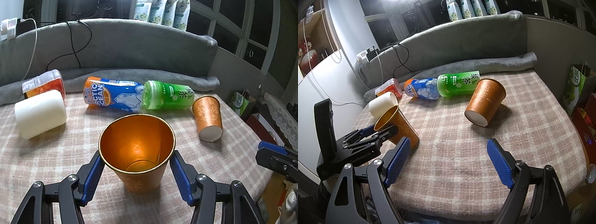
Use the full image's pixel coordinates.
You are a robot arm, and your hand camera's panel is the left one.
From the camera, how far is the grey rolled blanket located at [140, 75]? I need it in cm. 34.7 centimetres or so.
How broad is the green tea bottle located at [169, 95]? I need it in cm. Something like 5.8 centimetres.
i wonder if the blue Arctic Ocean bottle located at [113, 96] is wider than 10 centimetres No.
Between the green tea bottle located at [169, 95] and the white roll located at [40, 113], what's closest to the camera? Should be the white roll.
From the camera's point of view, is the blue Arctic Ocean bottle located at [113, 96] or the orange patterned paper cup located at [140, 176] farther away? It's the blue Arctic Ocean bottle.
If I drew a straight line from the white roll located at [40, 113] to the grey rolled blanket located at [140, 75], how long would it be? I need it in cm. Close to 27.0 centimetres.
